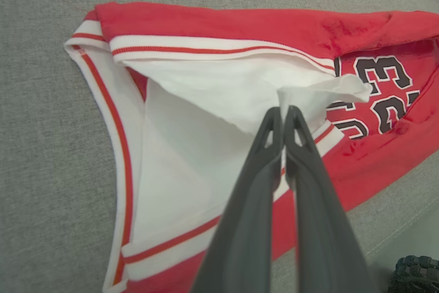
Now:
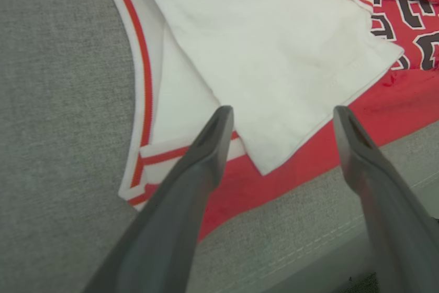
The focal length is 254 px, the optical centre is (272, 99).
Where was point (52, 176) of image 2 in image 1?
[40, 280]
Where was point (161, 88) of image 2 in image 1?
[141, 185]
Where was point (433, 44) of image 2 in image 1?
[388, 109]
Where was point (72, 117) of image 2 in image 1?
[58, 220]
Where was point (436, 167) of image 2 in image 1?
[402, 221]
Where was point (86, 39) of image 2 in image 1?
[71, 143]
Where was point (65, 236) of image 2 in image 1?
out of view
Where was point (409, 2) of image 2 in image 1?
[365, 70]
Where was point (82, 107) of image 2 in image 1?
[67, 209]
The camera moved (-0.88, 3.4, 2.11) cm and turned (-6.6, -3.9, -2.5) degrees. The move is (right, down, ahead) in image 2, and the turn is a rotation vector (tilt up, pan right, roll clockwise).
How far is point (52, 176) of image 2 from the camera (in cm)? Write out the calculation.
Match in image 1: (40, 280)
Lens distortion: too large to triangulate
Estimated depth ≈ 11.0 cm
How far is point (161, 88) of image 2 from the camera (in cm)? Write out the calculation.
Match in image 1: (141, 185)
Lens distortion: small
Without the rotation = (141, 185) rotated by (6.6, 3.9, 2.5) degrees = (163, 146)
Disparity in y = 146 - 88 = 58 px
Pixels from centre = 146 - 99 = 47 px
Depth = (focal length · move down - pixels from centre · move ahead) / disparity = (254 · 3.4 - 47 · 2.11) / 58 = (863.6 - 99.17) / 58 = 764.43 / 58 = 13.2 cm
